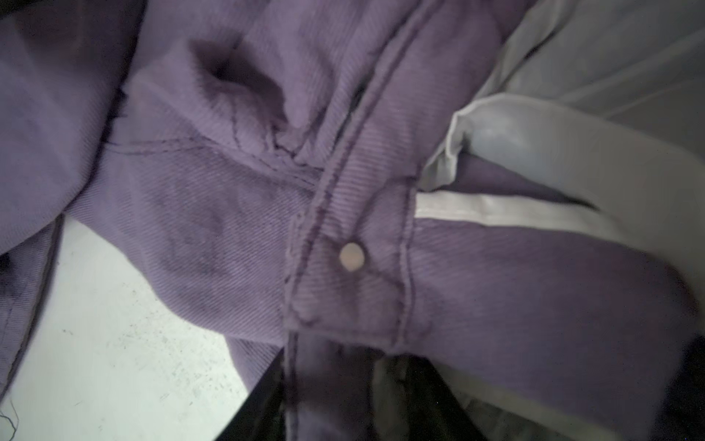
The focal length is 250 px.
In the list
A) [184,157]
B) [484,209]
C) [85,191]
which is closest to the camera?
[484,209]

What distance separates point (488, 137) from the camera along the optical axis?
0.075 metres

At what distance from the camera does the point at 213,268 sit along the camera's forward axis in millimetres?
94

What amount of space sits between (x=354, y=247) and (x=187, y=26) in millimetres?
98

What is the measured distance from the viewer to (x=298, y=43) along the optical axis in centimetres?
7.2

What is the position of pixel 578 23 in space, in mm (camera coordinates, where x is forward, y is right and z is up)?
(73, 67, 54)

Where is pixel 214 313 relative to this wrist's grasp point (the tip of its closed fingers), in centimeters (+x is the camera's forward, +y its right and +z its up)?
(0.0, -5.3, 1.6)

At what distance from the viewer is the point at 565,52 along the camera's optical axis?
2.91 inches

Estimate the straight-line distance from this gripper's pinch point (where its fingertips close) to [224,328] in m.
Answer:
0.051

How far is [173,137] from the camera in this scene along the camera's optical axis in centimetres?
9.1

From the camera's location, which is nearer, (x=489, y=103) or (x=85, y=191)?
(x=489, y=103)

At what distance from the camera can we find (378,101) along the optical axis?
0.065m

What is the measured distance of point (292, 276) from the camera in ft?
0.206

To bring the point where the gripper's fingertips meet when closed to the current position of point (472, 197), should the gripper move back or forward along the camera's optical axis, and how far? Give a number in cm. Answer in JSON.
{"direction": "back", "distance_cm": 2.8}

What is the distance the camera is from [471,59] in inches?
2.69

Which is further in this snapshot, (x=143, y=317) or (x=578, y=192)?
(x=143, y=317)

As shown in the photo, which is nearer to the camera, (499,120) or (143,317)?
(499,120)

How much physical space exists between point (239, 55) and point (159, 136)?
0.042 metres

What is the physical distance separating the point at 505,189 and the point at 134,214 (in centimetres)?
13.6

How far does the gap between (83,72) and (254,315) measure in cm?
12.2

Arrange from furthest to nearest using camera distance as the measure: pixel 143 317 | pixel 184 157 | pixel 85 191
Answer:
pixel 143 317 > pixel 85 191 > pixel 184 157

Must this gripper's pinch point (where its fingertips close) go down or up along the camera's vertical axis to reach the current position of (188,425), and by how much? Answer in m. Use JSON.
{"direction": "down", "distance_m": 0.065}

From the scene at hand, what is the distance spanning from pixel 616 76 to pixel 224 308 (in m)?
0.145

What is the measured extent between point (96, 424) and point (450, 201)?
0.257 m

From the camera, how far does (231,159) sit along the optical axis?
89mm

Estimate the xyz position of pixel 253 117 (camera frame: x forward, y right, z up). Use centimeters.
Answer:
(7.4, -2.9, 2.8)

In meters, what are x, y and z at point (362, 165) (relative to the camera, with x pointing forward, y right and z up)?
(0.064, 0.003, 0.013)
